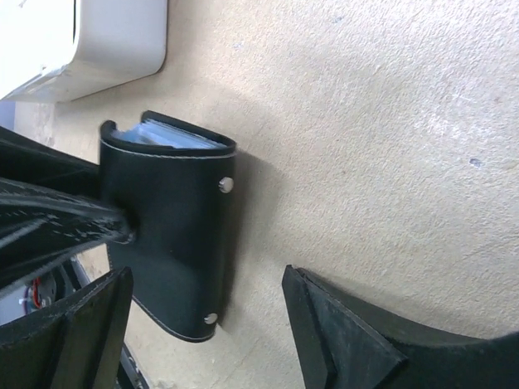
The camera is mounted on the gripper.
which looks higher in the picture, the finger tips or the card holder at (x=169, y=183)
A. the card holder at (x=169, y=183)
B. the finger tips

A

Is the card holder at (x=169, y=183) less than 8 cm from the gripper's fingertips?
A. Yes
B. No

A

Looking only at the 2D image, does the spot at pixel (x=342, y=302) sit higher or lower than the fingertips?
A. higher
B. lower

B

